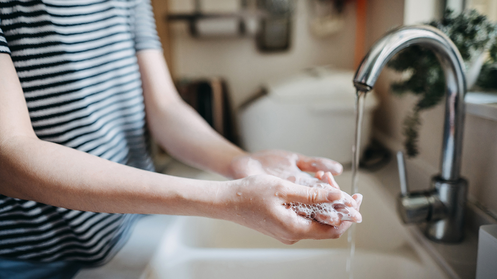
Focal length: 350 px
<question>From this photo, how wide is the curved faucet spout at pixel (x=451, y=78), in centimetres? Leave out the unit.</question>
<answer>13.3</answer>
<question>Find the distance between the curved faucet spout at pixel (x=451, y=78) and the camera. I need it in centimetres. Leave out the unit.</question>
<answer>46.1</answer>
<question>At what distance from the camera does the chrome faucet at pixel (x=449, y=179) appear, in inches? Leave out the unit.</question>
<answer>19.5</answer>
